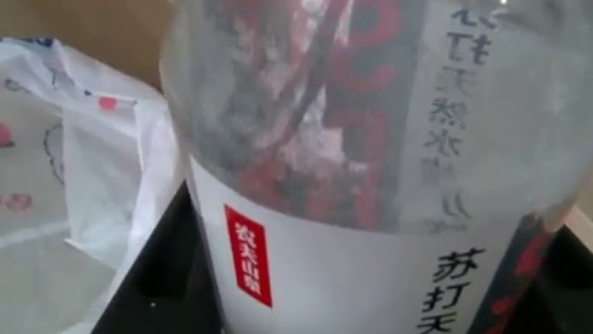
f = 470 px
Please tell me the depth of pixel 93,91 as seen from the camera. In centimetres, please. ~38.3 cm
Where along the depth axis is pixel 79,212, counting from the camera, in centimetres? ~38.0 cm
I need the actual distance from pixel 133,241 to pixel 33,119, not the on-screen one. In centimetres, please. ~16.1 cm
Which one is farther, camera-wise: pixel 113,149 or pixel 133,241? Pixel 113,149
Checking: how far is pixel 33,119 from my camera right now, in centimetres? ~39.9 cm
